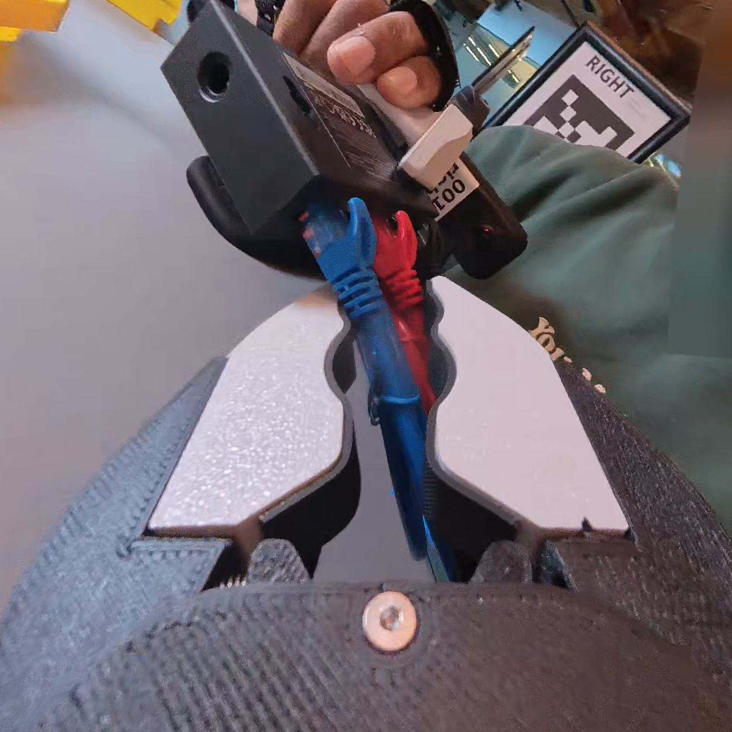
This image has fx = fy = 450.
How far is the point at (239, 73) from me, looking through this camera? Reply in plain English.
Roughly 99 mm from the viewpoint.
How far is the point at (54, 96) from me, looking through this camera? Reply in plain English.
Roughly 332 mm from the viewpoint.
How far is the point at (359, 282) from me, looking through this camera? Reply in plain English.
Roughly 106 mm from the viewpoint.
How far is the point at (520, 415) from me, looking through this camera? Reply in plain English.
Roughly 82 mm from the viewpoint.
